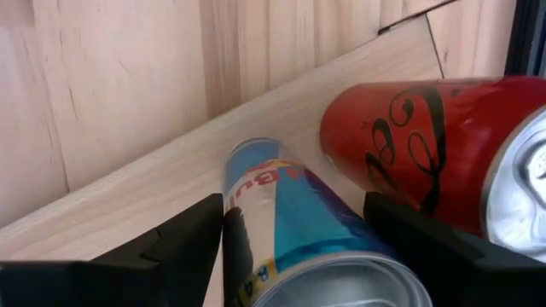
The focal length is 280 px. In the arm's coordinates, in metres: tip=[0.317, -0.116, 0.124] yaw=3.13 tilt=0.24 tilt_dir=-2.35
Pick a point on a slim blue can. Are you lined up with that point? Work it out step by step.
Slim blue can: at (299, 227)
Where the gripper would land: (297, 202)
Offset right in the picture ≈ -0.009 m
Offset up in the picture ≈ 0.005 m, ignoring height (the point only appears below the landing spot because of the viewpoint)
Picture right, in the arm's axes = (cos(yaw), sin(yaw)) = (cos(3.13), sin(3.13)) = (-1.000, 0.012)
Picture up, in the arm's axes = (-sin(yaw), cos(yaw)) = (-0.012, -1.000)
Move = offset right · picture right + offset up · picture up = -0.009 · (-1.000, 0.012) + 0.005 · (-0.012, -1.000) = (0.009, -0.005) m
New position = tip + move = (0.317, -0.116) + (0.009, -0.005) = (0.326, -0.121) m
Length of the move = √(0.009² + (-0.005)²) = 0.010 m
Lined up (within 0.02 m)? 0.010 < 0.02, so yes
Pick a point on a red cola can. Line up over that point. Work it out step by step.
Red cola can: at (418, 153)
Where the gripper would land: (297, 202)
Offset right in the picture ≈ 0.039 m
Offset up in the picture ≈ 0.021 m
Picture right, in the arm's axes = (cos(yaw), sin(yaw)) = (cos(3.13), sin(3.13)) = (-1.000, 0.012)
Picture up, in the arm's axes = (-sin(yaw), cos(yaw)) = (-0.012, -1.000)
Move = offset right · picture right + offset up · picture up = 0.039 · (-1.000, 0.012) + 0.021 · (-0.012, -1.000) = (-0.039, -0.021) m
New position = tip + move = (0.317, -0.116) + (-0.039, -0.021) = (0.278, -0.137) m
Length of the move = √((-0.039)² + (-0.021)²) = 0.044 m
Already lined up (within 0.02 m)? 0.044 ≥ 0.02, so no
